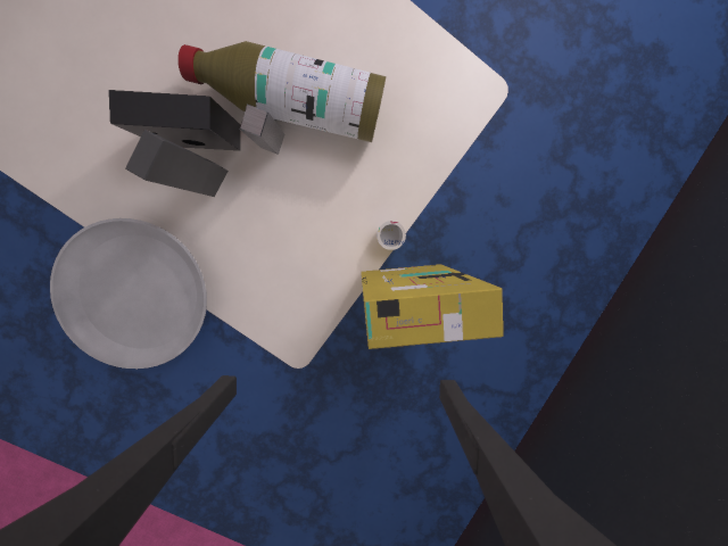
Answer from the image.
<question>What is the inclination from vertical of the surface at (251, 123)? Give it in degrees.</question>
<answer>90°</answer>
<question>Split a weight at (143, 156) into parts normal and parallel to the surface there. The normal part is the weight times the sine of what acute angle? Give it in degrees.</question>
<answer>90°</answer>
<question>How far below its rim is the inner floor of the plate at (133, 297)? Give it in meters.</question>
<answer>0.015 m</answer>
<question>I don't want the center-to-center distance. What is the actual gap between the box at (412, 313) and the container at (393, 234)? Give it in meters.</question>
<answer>0.023 m</answer>
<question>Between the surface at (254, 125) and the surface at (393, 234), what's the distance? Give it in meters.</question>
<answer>0.173 m</answer>
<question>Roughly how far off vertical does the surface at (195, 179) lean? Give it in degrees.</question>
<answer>0°</answer>
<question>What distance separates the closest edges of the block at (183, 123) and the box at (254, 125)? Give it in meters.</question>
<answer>0.022 m</answer>
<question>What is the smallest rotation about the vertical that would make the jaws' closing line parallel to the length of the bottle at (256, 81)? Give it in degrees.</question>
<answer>12°</answer>
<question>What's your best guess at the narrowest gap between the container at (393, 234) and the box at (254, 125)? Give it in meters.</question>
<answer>0.133 m</answer>
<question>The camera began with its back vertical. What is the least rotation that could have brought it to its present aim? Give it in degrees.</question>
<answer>83°</answer>
